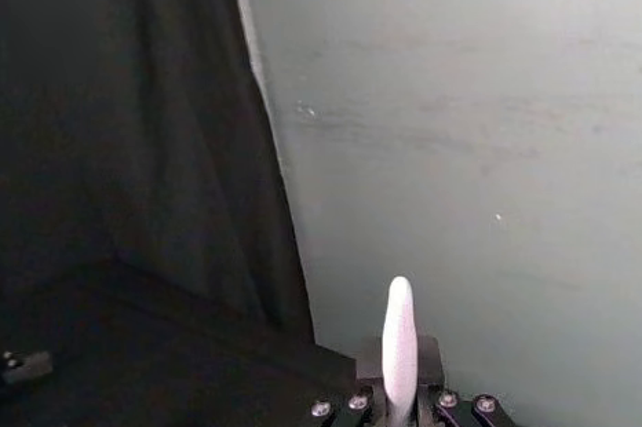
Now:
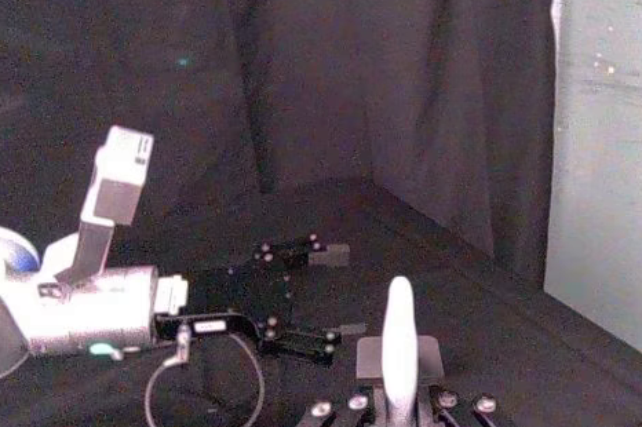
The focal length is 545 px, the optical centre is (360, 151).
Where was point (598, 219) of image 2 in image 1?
[336, 242]
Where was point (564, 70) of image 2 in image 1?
[277, 119]
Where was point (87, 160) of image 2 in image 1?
out of view
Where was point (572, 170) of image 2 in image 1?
[306, 203]
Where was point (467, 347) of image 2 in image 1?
[202, 406]
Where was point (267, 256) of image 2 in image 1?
out of view
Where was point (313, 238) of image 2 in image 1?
[8, 356]
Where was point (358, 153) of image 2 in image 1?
[96, 236]
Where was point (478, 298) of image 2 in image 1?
[215, 353]
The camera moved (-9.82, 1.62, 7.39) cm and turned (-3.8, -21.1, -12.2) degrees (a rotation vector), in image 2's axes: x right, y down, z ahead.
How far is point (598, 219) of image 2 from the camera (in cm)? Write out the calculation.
Same point in image 1: (336, 242)
Lens distortion: small
With the camera's turn undone = (336, 242) rotated by (3.8, 21.1, 12.2) degrees = (525, 223)
Parallax in x = 525 − 598 = -73 px
Pixels from centre = 525 − 360 = 165 px
Depth = (focal length × move right − pixels from centre × move ahead) ÷ parallax = (545 × (-9.82) − 165 × 7.39) ÷ (-73) = (-5351.9 − 1219.35) ÷ (-73) = -6571.25 ÷ (-73) = 90.0 cm
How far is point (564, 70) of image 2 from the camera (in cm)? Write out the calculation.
Same point in image 1: (277, 119)
Lens distortion: small
With the camera's turn undone = (277, 119) rotated by (3.8, 21.1, 12.2) degrees = (492, 86)
Parallax in x = 492 − 564 = -72 px
Pixels from centre = 492 − 360 = 132 px
Depth = (focal length × move right − pixels from centre × move ahead) ÷ parallax = (545 × (-9.82) − 132 × 7.39) ÷ (-72) = (-5351.9 − 975.48) ÷ (-72) = -6327.38 ÷ (-72) = 87.9 cm
